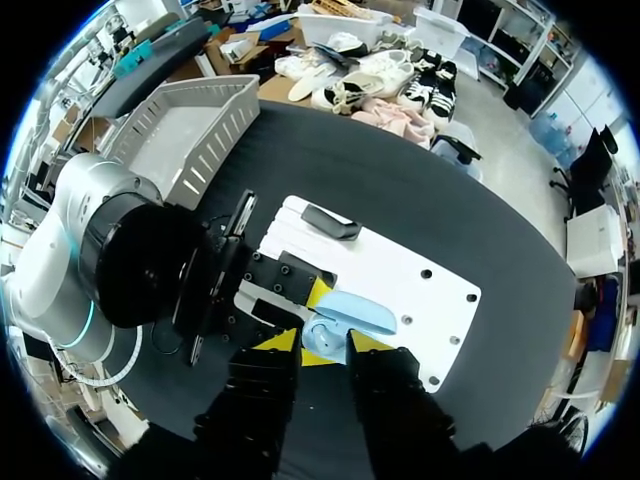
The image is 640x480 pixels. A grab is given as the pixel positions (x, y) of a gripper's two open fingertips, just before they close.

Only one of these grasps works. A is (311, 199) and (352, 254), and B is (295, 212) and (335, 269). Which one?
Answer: A

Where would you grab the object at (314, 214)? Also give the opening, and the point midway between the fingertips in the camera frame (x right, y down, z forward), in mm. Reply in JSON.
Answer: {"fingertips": [[322, 243], [337, 212]], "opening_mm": 42, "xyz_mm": [7, -27, 248]}

